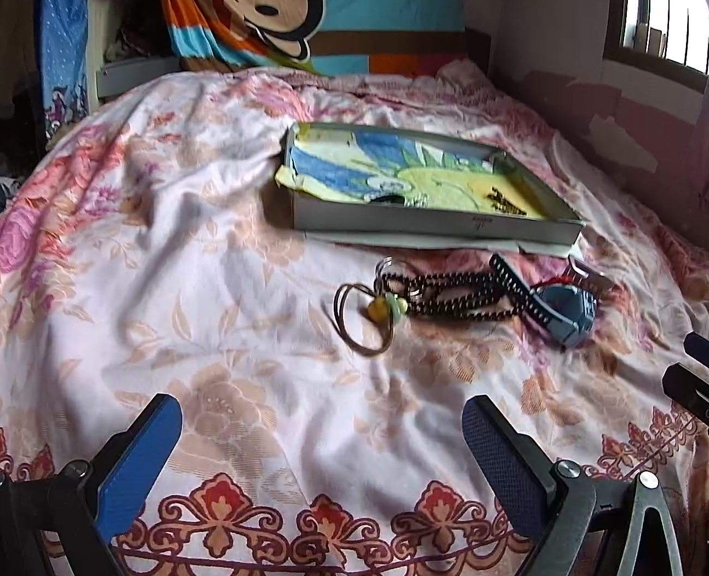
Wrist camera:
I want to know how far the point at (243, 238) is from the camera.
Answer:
0.250 meters
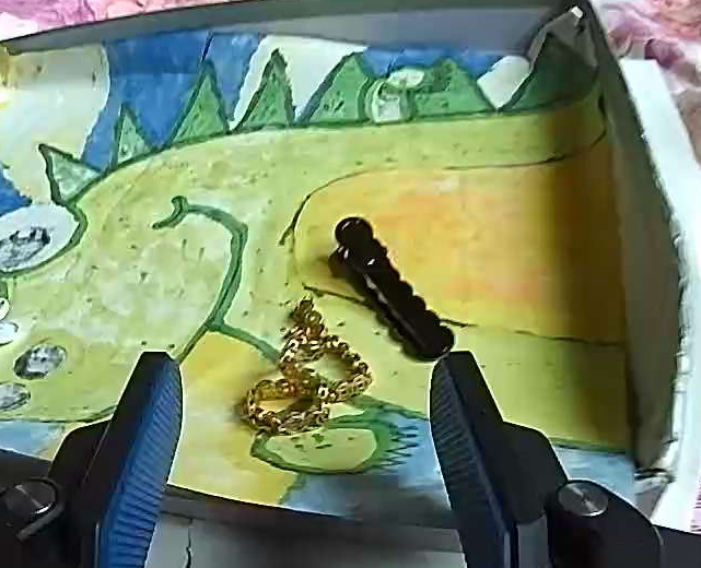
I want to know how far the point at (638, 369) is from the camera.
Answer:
0.156 meters
